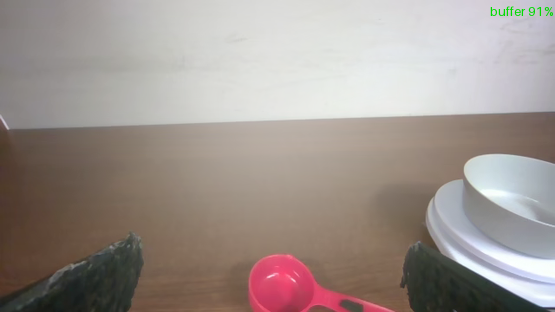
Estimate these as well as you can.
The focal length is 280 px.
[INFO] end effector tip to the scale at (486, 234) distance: 26.5 cm.
